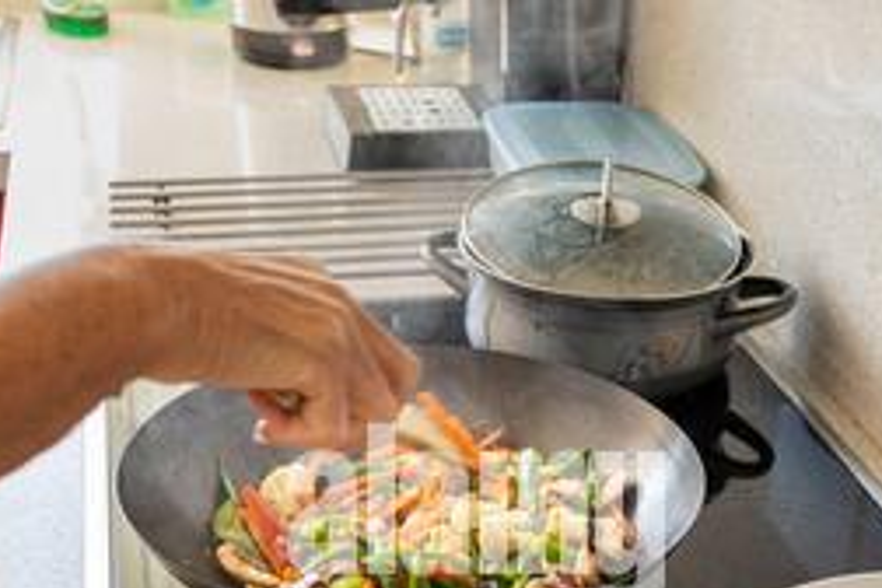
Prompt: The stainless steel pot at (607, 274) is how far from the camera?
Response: 148 centimetres

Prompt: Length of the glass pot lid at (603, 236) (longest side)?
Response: 19 centimetres

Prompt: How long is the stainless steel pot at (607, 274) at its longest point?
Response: 24 centimetres

